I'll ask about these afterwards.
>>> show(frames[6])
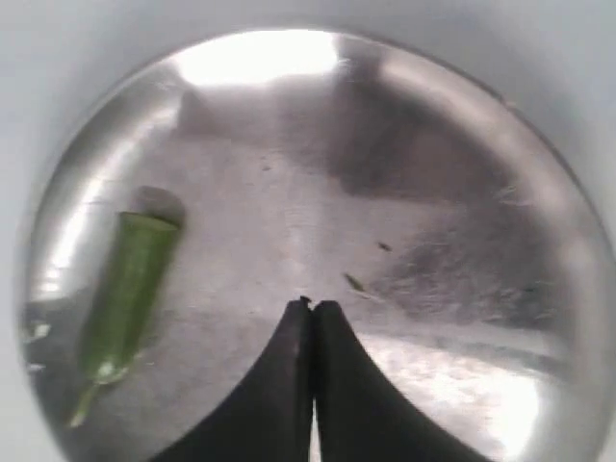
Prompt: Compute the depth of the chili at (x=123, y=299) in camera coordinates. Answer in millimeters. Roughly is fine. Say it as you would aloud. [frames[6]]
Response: two hundred twenty-five millimetres

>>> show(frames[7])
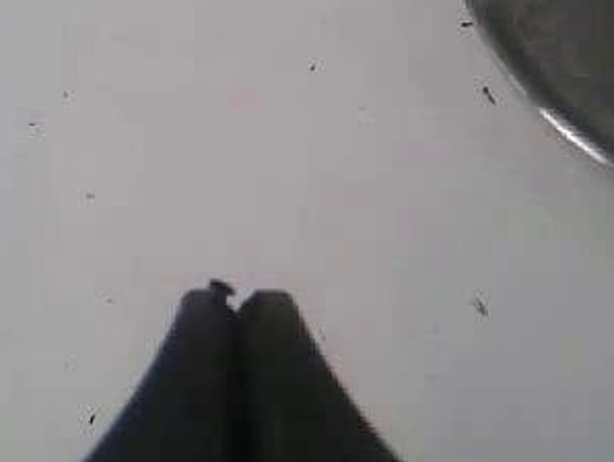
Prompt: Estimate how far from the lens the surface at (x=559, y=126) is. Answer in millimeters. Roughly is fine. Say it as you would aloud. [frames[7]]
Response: two hundred ninety-six millimetres

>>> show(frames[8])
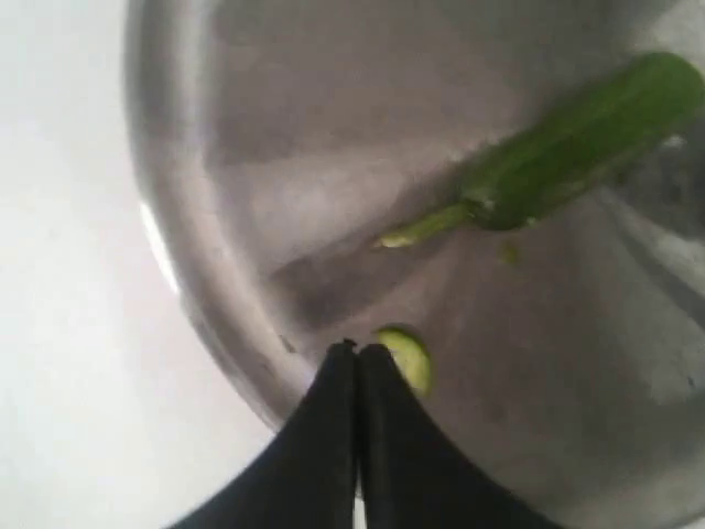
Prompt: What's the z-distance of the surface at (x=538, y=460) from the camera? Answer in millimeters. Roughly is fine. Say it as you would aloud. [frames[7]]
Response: two hundred thirty-eight millimetres

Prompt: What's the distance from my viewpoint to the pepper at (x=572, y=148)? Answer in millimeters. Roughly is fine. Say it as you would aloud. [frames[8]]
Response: one hundred seventy millimetres

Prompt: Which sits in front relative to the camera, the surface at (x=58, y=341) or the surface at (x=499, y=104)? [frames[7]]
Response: the surface at (x=58, y=341)

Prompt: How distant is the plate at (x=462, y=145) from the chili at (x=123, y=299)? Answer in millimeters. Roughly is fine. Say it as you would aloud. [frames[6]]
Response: one hundred seventy millimetres

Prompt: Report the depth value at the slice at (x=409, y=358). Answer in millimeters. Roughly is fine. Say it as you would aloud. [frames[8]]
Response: one hundred seventy-five millimetres

